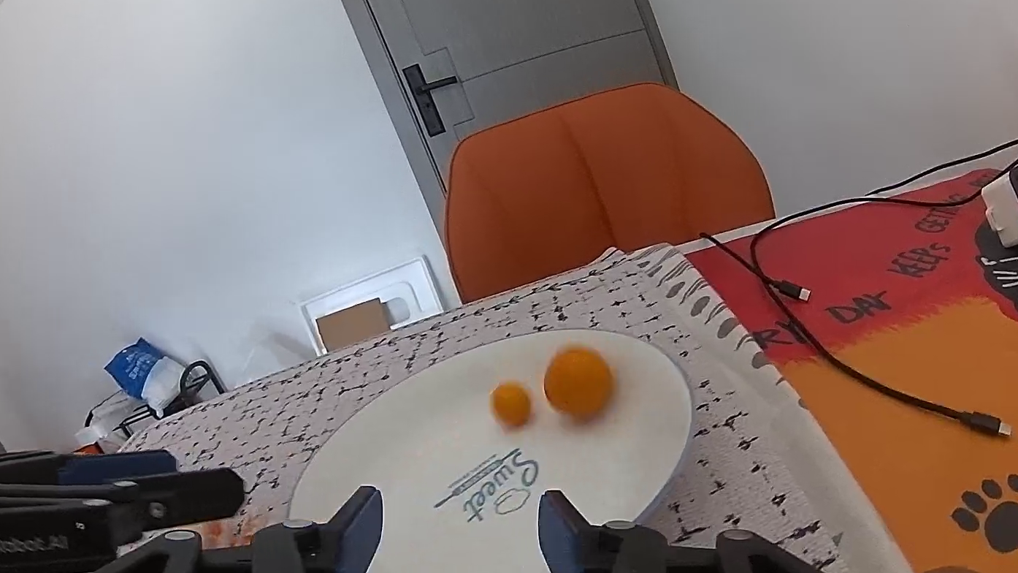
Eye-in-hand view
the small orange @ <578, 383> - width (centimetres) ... 4
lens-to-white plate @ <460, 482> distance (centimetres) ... 29
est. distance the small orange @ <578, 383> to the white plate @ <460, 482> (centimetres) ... 8
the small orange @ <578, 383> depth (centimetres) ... 27
